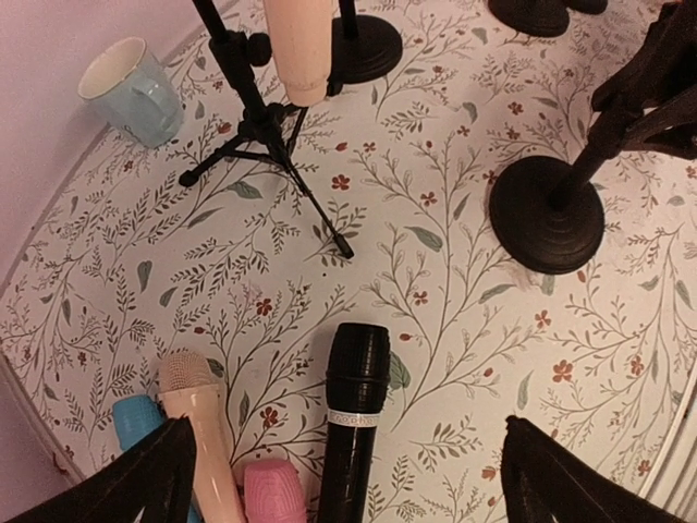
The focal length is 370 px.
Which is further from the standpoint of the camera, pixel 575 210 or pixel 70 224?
pixel 70 224

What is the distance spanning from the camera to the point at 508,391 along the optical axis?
256 millimetres

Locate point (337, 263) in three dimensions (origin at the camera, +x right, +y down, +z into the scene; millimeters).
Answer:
(-7, 5, 306)

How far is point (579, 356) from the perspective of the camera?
0.254m

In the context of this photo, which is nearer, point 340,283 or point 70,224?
point 340,283

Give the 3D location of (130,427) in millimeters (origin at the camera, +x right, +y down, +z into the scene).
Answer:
(-171, 136, 241)

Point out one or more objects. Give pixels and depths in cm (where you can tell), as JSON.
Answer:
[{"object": "blue cup", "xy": [130, 90], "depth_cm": 27.9}, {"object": "blue microphone", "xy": [139, 428]}, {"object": "pale microphone", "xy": [197, 409], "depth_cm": 24.3}, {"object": "tripod", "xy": [263, 137], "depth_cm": 27.3}]

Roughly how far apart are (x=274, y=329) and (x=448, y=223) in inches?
6.63

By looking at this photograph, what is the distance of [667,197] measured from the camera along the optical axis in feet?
0.922

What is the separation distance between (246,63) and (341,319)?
0.656 feet

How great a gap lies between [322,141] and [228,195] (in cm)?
10.5

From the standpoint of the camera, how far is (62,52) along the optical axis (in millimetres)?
314

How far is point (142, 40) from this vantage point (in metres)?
0.284

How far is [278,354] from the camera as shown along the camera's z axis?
28.9 centimetres

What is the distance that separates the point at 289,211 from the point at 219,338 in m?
0.126

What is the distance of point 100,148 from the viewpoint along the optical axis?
0.395 m

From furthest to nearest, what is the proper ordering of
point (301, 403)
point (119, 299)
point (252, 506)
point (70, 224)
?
point (70, 224)
point (119, 299)
point (301, 403)
point (252, 506)

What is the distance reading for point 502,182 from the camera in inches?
11.72
